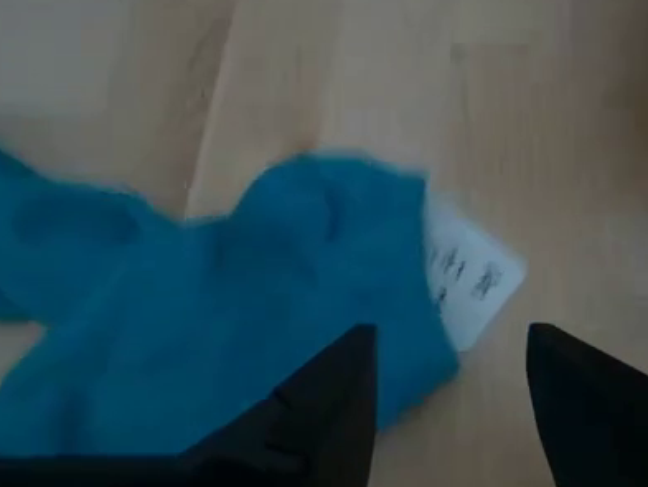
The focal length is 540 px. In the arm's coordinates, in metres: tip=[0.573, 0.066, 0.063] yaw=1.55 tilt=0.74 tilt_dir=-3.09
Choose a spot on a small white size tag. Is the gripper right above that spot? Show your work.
Small white size tag: at (475, 271)
Spot straight below the gripper: (446, 374)
Offset right in the picture ≈ 0.011 m
Offset up in the picture ≈ 0.036 m
Picture right, in the arm's axes = (cos(yaw), sin(yaw)) = (cos(1.55), sin(1.55)) = (0.021, 1.000)
Picture up, in the arm's axes = (-sin(yaw), cos(yaw)) = (-1.000, 0.021)
Move = offset right * picture right + offset up * picture up = 0.011 * (0.021, 1.000) + 0.036 * (-1.000, 0.021) = (-0.036, 0.012) m
Target = tip + move = (0.573, 0.066) + (-0.036, 0.012) = (0.537, 0.078) m
Length of the move = sqrt((-0.036)^2 + 0.012^2) = 0.038 m
Lined up (within 0.02 m)? 0.038 >= 0.02, so no
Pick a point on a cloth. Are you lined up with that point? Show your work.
Cloth: at (190, 307)
Spot straight below the gripper: (446, 374)
Offset right in the picture ≈ -0.072 m
Offset up in the picture ≈ 0.017 m
Picture right, in the arm's axes = (cos(yaw), sin(yaw)) = (cos(1.55), sin(1.55)) = (0.021, 1.000)
Picture up, in the arm's axes = (-sin(yaw), cos(yaw)) = (-1.000, 0.021)
Move = offset right * picture right + offset up * picture up = -0.072 * (0.021, 1.000) + 0.017 * (-1.000, 0.021) = (-0.019, -0.072) m
Target = tip + move = (0.573, 0.066) + (-0.019, -0.072) = (0.554, -0.006) m
Length of the move = sqrt((-0.019)^2 + (-0.072)^2) = 0.074 m
Lined up (within 0.02 m)? 0.074 >= 0.02, so no
